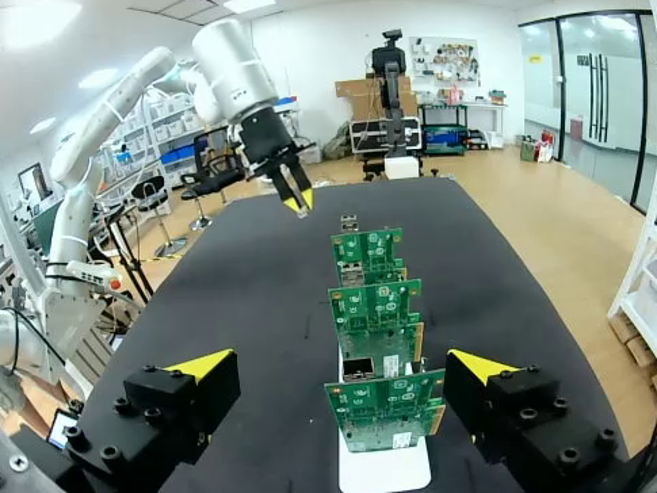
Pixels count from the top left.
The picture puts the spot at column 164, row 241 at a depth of 9.0 ft.
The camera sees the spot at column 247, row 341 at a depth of 1.2 ft.
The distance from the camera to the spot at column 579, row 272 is 4.1 ft.
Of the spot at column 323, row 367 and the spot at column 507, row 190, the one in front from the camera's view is the spot at column 323, row 367.
